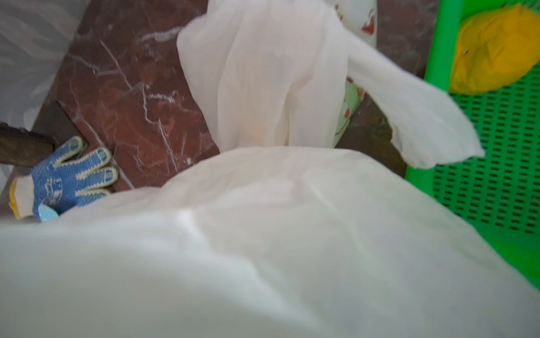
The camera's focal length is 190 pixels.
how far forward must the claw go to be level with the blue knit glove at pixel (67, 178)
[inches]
I'd say 9.0 inches.
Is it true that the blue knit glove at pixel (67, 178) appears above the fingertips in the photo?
Yes.
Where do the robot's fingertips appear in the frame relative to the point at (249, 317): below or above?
The robot's fingertips appear above the point at (249, 317) in the frame.
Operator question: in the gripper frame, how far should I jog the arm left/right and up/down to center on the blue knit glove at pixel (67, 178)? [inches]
It's 13.8 inches to the left and 2.9 inches down in the gripper's frame.
